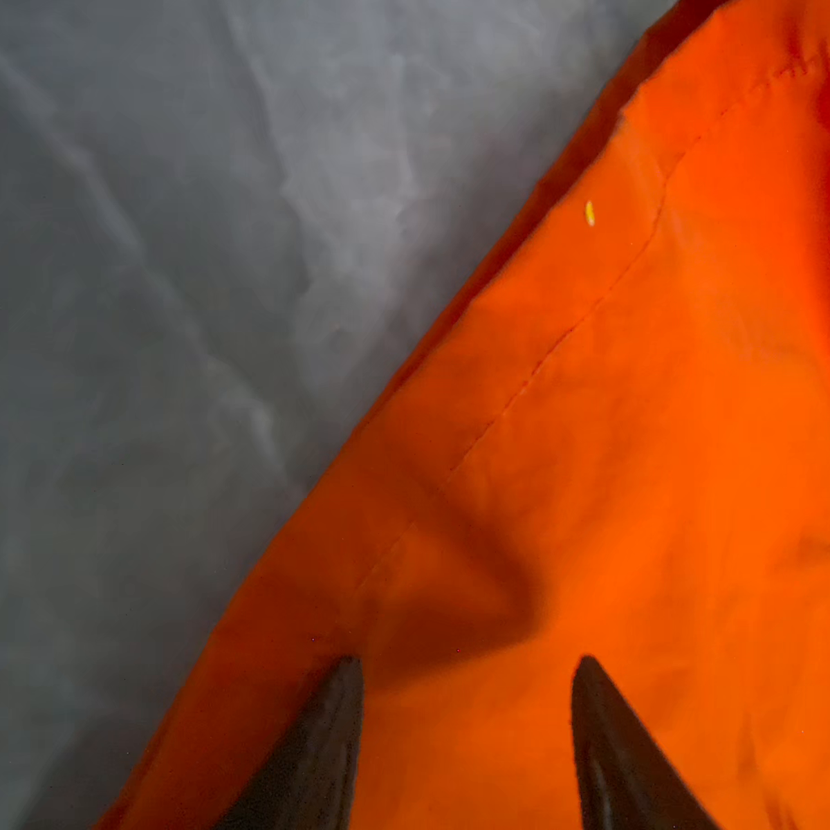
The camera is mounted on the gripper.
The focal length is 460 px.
Question: depth of the fabric near column 663, row 468
Roughly is fine.
Answer: 12cm.

Question: What planar move lines the claw up with the fabric near column 663, row 468, no forward motion? Roughly is fine.
Answer: Right: 5cm, up: 2cm.

